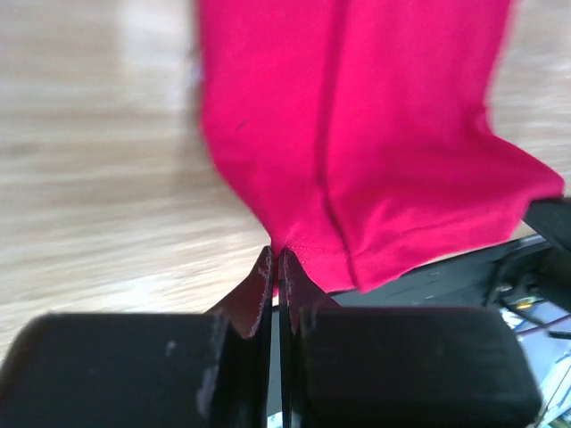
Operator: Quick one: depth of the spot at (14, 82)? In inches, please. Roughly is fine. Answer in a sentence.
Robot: The spot at (14, 82) appears at a camera distance of 5 inches.
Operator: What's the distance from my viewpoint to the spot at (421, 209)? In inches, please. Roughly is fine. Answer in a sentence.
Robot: In this image, the depth of the spot at (421, 209) is roughly 9 inches.
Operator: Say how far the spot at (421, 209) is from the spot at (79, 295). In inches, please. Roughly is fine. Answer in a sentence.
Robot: Measured point to point, the spot at (421, 209) and the spot at (79, 295) are 8 inches apart.
